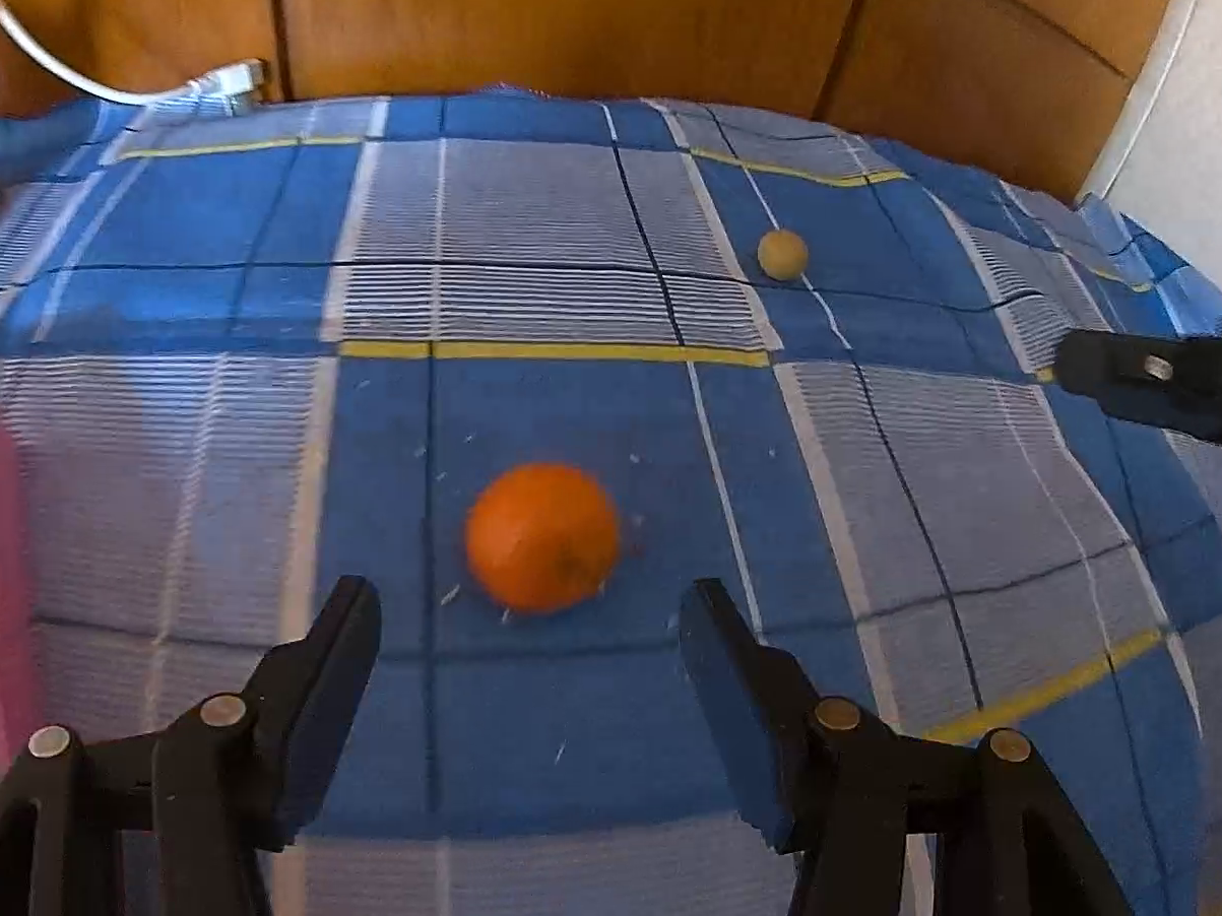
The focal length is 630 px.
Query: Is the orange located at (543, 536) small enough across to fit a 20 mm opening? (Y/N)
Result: N
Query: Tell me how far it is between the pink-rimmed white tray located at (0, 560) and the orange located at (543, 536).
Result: 161 mm
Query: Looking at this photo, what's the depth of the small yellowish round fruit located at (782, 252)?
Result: 261 mm
